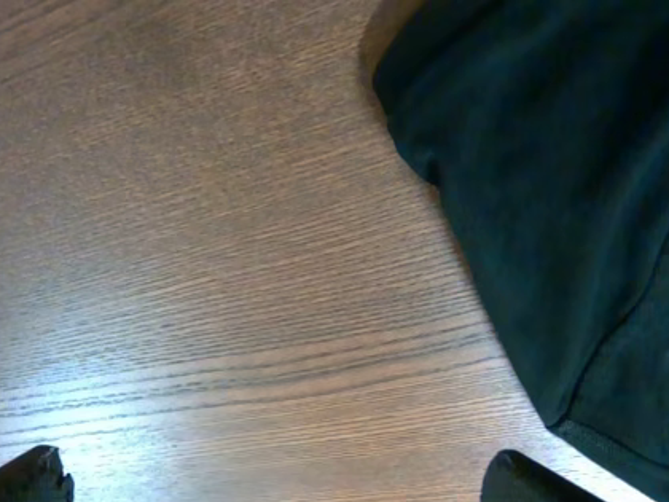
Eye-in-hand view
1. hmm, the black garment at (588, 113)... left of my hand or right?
right
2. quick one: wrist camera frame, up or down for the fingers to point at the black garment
up
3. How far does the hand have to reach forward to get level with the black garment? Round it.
approximately 0.09 metres
